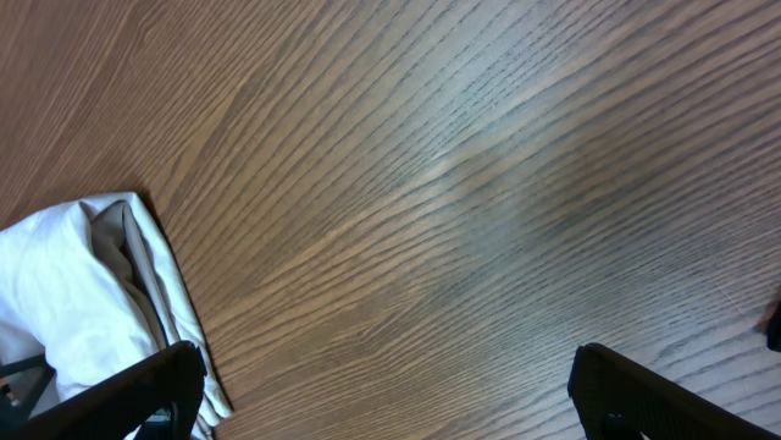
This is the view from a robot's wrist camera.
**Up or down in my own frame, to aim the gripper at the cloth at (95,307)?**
It's down in the gripper's frame.

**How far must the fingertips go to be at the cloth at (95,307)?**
It measures 35.4 cm.

